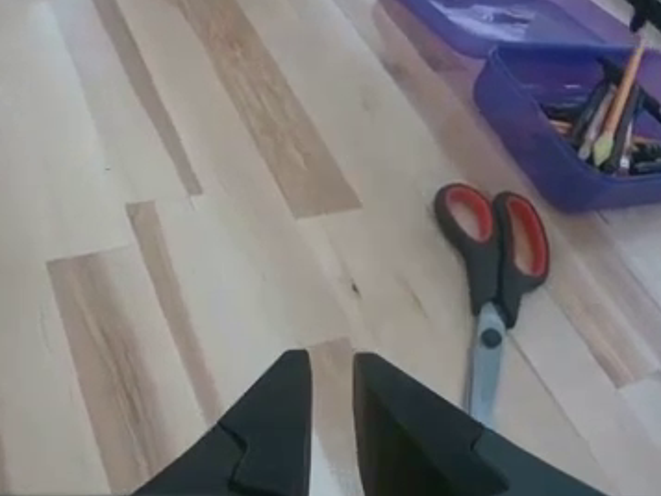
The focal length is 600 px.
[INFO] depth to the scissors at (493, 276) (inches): 13.5
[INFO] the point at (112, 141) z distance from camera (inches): 12.6
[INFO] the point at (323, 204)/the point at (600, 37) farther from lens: point at (600, 37)
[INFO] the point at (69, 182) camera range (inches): 11.5
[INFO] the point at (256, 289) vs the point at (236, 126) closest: point at (256, 289)
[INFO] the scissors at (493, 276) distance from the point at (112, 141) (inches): 8.8
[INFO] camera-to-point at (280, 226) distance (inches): 12.8
